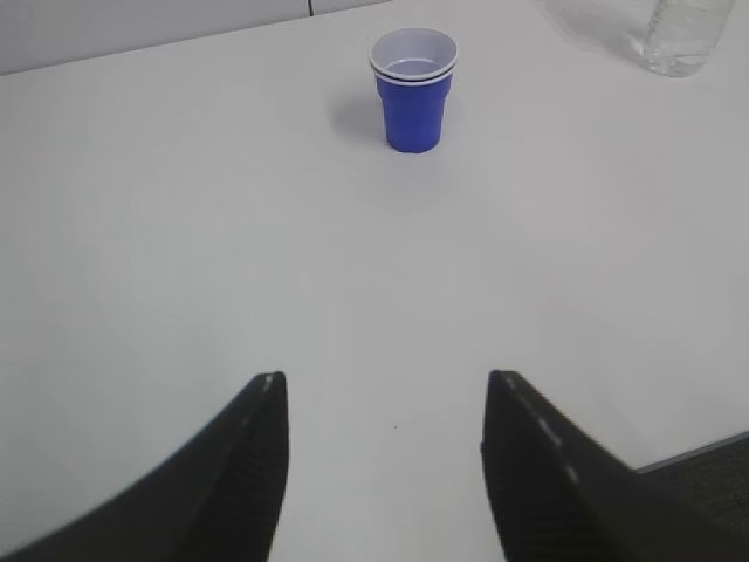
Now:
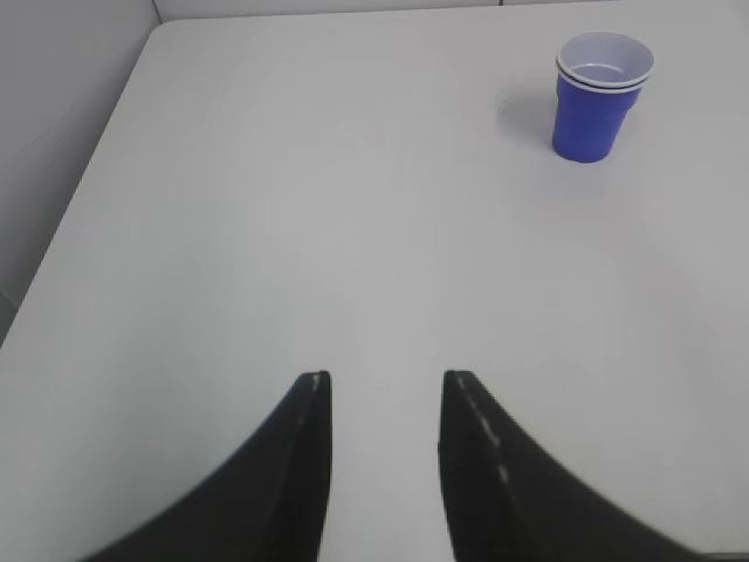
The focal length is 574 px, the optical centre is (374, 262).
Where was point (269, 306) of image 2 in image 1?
[135, 368]
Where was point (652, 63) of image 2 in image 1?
[455, 50]
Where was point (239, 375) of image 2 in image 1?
[116, 452]
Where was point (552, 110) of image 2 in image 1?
[381, 109]
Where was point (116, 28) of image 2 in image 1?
out of view
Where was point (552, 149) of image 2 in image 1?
[389, 145]
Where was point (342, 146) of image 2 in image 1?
[180, 183]
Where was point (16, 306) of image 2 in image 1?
out of view
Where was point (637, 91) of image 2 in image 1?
[449, 78]
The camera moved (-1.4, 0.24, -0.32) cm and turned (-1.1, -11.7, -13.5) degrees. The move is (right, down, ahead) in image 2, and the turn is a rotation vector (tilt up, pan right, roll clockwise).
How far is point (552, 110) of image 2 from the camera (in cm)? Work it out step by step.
Same point in image 1: (381, 109)
Lens distortion: small
With the camera's turn undone = (381, 109) rotated by (1.1, 11.7, 13.5) degrees = (538, 113)
Parallax in x = 538 - 552 = -14 px
Pixels from centre = 538 - 374 = 164 px
Depth = (focal length * move right - pixels from centre * move ahead) / parallax = (574 * (-1.4) - 164 * (-0.32)) / (-14) = (-803.6 - (-52.48)) / (-14) = -751.12 / (-14) = 53.7 cm
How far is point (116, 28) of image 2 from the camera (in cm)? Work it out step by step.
Same point in image 1: out of view, so can't triangulate
Estimated depth ~ 60.9 cm
